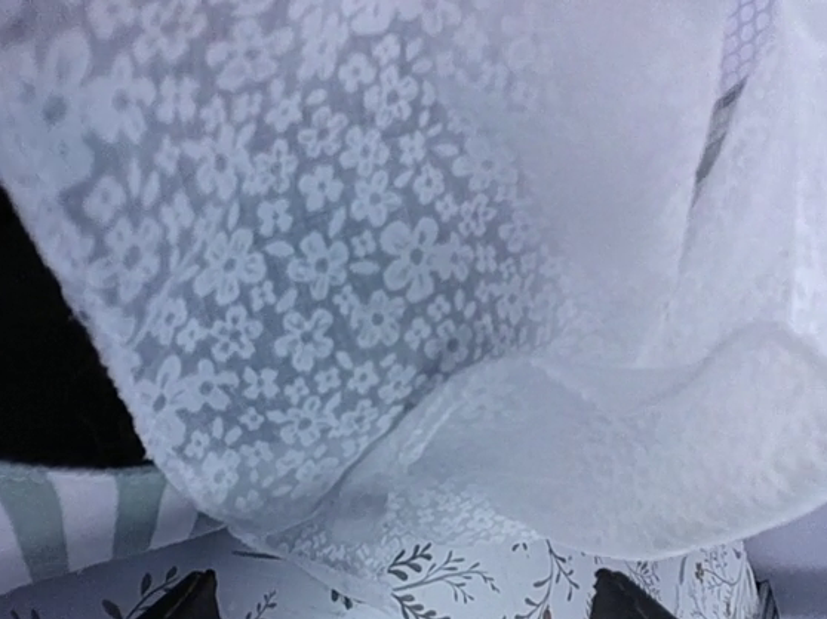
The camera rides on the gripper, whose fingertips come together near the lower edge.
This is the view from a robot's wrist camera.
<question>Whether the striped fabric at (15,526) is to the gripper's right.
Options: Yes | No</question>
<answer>No</answer>
